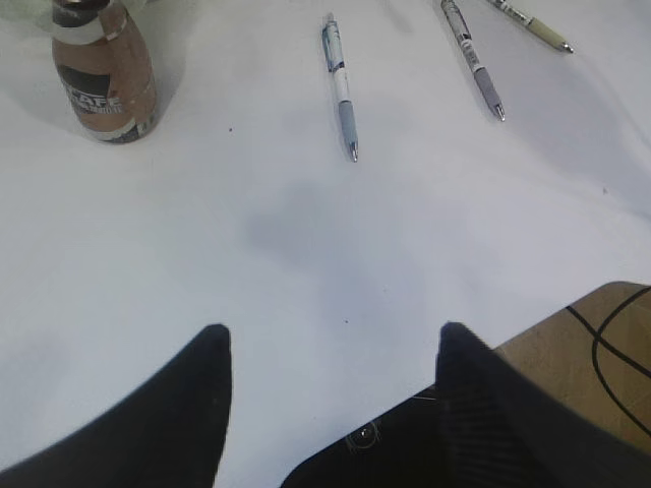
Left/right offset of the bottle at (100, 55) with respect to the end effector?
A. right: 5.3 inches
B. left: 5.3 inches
B
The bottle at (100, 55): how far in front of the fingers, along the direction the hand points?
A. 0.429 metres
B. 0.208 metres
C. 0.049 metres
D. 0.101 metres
B
